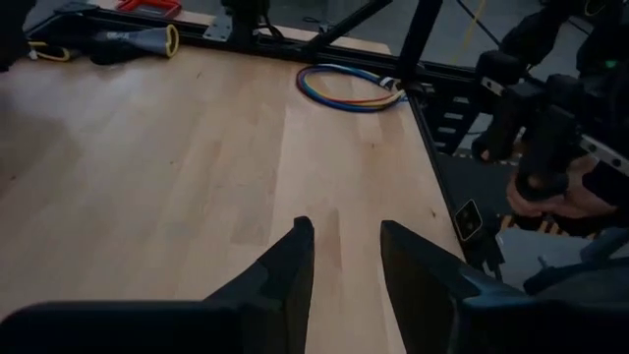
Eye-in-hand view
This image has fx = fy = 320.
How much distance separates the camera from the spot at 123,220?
35.8 cm.

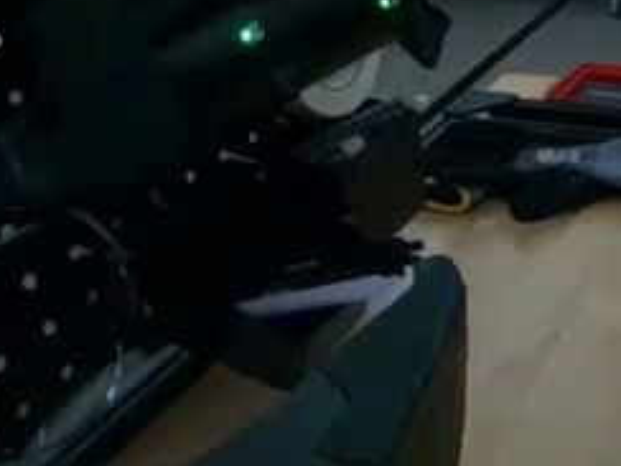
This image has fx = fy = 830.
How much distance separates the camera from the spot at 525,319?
56.0 cm.

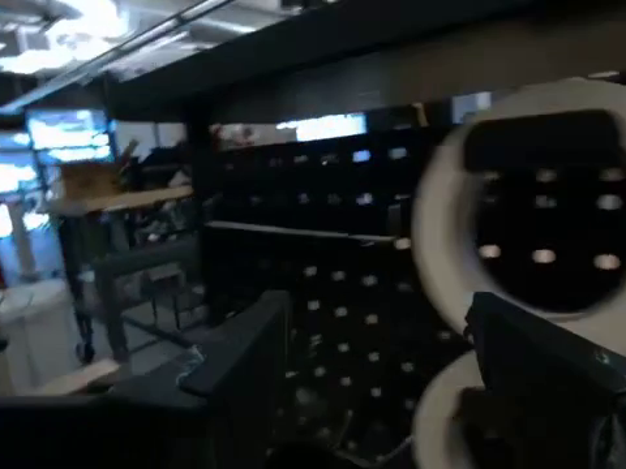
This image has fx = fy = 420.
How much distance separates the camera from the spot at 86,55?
462.9 cm.

